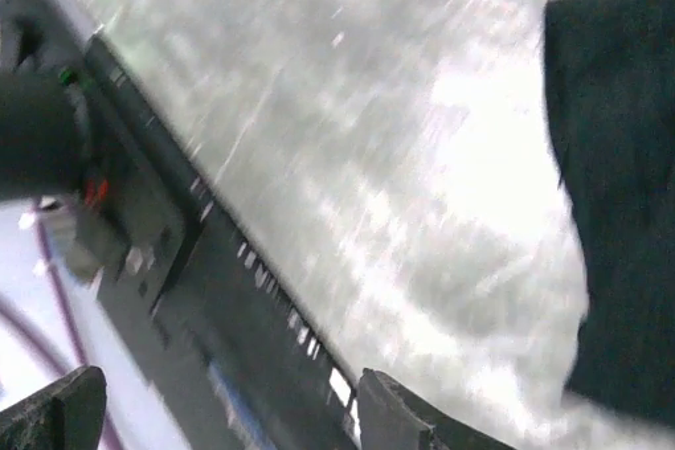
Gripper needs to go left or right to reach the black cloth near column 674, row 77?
right
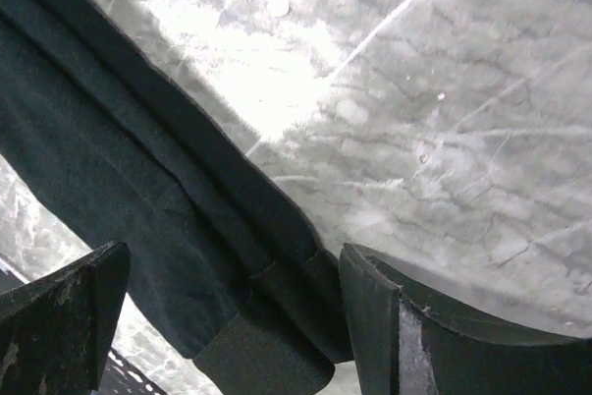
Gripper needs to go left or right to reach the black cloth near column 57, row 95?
left
